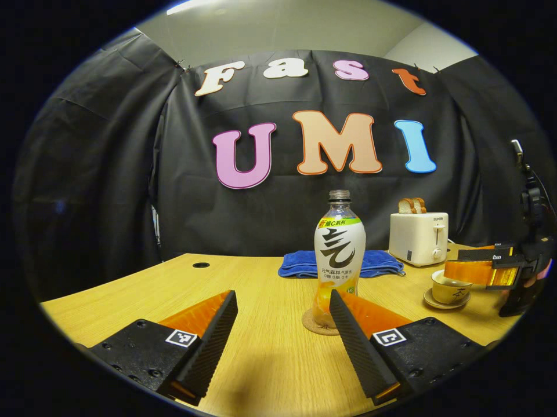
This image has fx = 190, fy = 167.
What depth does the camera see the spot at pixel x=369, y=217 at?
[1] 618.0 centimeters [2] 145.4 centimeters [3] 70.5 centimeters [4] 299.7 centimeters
3
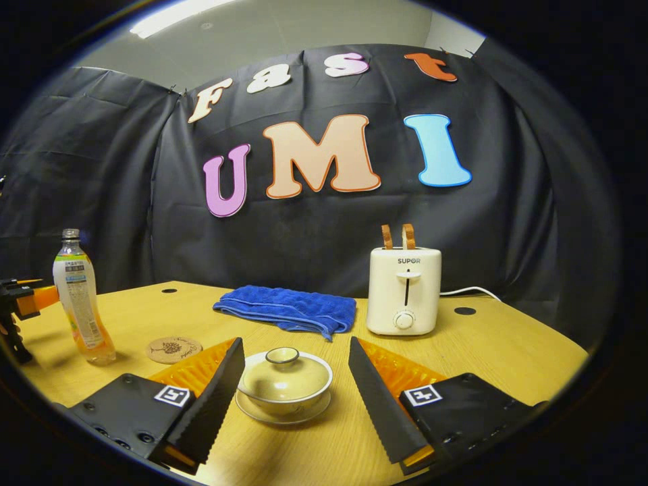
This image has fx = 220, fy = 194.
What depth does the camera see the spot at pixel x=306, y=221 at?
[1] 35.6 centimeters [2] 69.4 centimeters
2
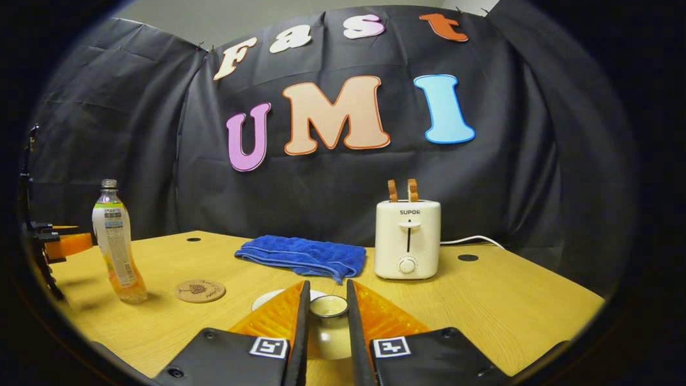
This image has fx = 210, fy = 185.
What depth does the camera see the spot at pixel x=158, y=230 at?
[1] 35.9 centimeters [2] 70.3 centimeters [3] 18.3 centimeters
2
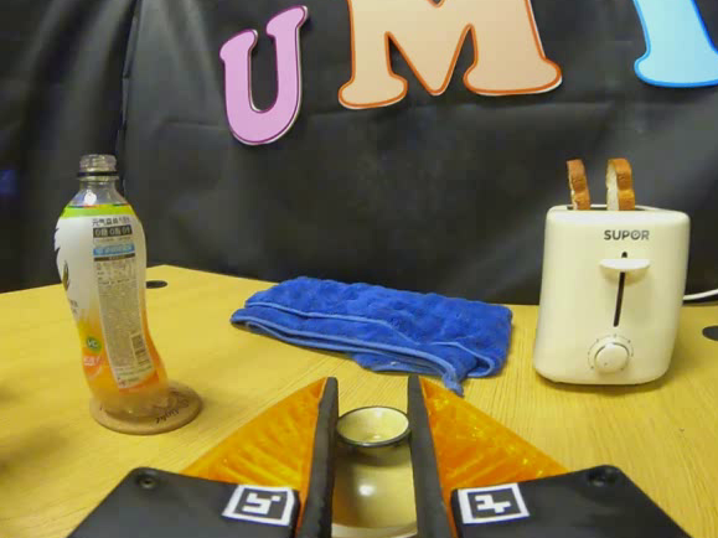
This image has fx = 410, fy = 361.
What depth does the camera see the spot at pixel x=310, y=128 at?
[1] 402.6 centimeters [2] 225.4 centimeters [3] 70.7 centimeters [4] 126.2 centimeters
3
